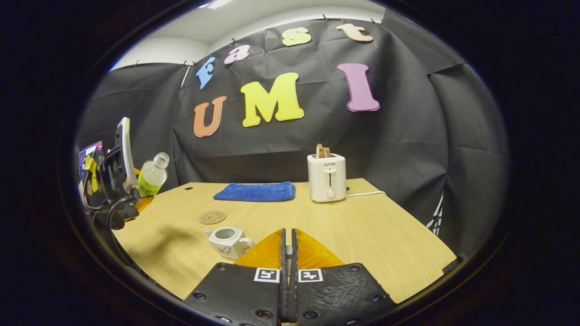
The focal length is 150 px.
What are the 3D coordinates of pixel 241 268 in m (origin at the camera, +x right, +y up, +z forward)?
(-0.031, -0.072, 0.065)

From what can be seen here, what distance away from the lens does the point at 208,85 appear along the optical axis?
2.793 feet

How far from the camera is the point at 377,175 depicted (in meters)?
0.629

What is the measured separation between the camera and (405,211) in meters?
0.303

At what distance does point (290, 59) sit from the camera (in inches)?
25.59

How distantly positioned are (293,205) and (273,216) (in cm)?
9.6

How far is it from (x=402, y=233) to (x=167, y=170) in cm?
149.1

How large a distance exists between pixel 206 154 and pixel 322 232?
3.007ft

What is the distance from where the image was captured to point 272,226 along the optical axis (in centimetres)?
35.1

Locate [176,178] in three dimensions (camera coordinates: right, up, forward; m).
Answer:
(-1.021, -0.113, 0.977)

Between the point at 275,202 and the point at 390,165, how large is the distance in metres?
0.563

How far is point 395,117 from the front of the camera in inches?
20.23

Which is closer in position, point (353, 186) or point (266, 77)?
point (353, 186)

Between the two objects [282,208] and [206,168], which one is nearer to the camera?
[282,208]

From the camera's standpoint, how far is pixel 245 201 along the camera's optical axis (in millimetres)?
537

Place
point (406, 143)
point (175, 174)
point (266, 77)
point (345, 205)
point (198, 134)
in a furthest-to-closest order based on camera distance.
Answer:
point (175, 174), point (198, 134), point (266, 77), point (406, 143), point (345, 205)

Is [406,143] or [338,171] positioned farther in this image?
[406,143]

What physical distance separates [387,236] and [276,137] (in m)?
0.677

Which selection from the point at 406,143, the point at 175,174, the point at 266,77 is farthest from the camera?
the point at 175,174

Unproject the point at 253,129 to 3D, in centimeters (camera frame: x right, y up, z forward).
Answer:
(-21.2, 24.1, 76.8)

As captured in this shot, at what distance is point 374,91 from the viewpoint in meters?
0.510

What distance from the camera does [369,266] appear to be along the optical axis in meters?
0.160

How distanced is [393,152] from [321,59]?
697mm
